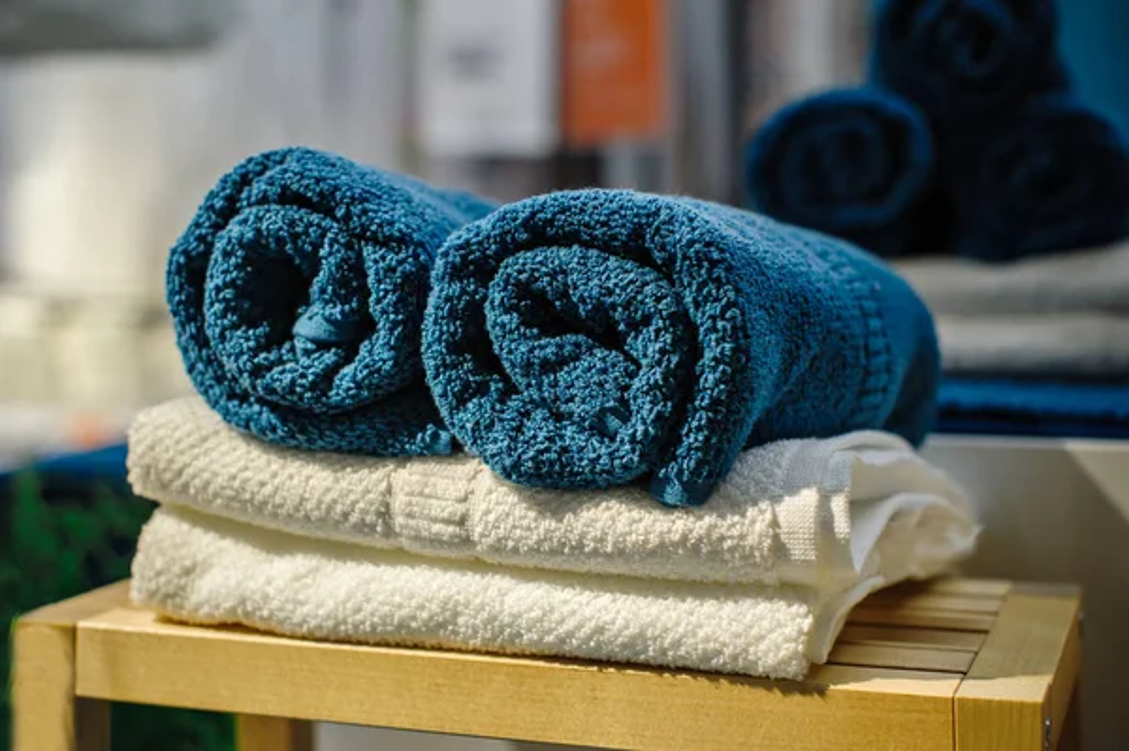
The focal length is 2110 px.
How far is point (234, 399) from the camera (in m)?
0.975
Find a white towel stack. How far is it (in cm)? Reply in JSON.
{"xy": [537, 548], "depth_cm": 91.8}
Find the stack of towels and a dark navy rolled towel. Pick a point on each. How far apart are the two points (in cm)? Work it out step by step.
Stack of towels: pixel (535, 420), depth ≈ 90.1 cm
Dark navy rolled towel: pixel (665, 341), depth ≈ 86.9 cm
Offset in the image plane ≈ 6.3 cm
Depth offset = 90.1 - 86.9 = 3.2 cm
Total distance = √(offset in the image plane² + depth offset²) = √(6.3² + 3.2²) = 7.1 cm
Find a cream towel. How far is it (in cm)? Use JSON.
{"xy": [571, 527], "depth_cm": 90.8}
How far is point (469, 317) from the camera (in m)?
0.911
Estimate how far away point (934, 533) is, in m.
1.082
